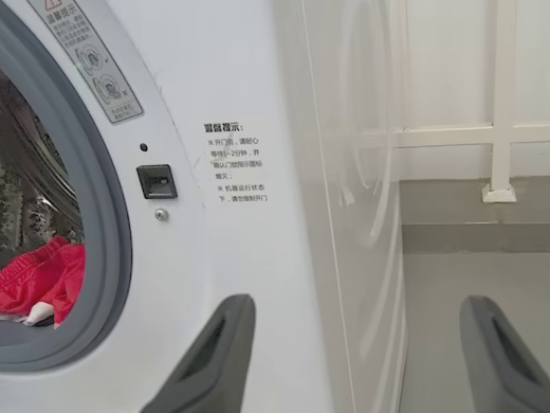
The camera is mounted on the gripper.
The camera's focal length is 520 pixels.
Query: I need to know which of the spot at pixel (420,165) and the spot at pixel (14,131) is farther from the camera.
A. the spot at pixel (420,165)
B. the spot at pixel (14,131)
Result: A
Query: From the viewpoint of this shot, is the spot at pixel (164,155) under 33 inches away?
A. No
B. Yes
Result: B
Query: Work out how far the spot at pixel (515,234) is from the spot at pixel (420,6).
A. 31 inches
B. 22 inches
Result: B
Query: is the spot at pixel (114,308) more distant from the lens than the spot at pixel (185,133)
A. Yes
B. No
Result: A
Query: Please verify whether the lens is less than 20 inches from the spot at pixel (420,6).
A. No
B. Yes
Result: A
